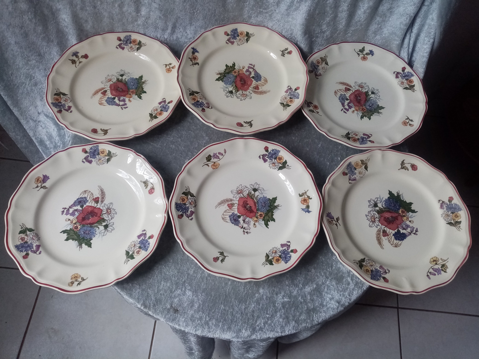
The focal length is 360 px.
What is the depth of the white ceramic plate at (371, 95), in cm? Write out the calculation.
Opposite edges: (302, 105), (427, 105)
Actual size ~ 23.2 cm
Size in the image = 427 - 302 = 125 px
Depth = focal length * actual size / size in the image = 360 * 23.2 / 125 = 66.8 cm
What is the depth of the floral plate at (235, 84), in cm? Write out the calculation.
Opposite edges: (177, 78), (308, 78)
Actual size ~ 24.2 cm
Size in the image = 308 - 177 = 131 px
Depth = focal length * actual size / size in the image = 360 * 24.2 / 131 = 66.5 cm
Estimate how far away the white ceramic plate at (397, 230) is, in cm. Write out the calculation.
Opposite edges: (321, 221), (470, 221)
Actual size ~ 24.2 cm
Size in the image = 470 - 321 = 149 px
Depth = focal length * actual size / size in the image = 360 * 24.2 / 149 = 58.5 cm
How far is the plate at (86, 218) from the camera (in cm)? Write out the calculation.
Opposite edges: (5, 215), (167, 216)
Actual size ~ 25.2 cm
Size in the image = sqrt((167 - 5)**2 + (216 - 215)**2) = 162 px
Depth = focal length * actual size / size in the image = 360 * 25.2 / 162 = 56.0 cm
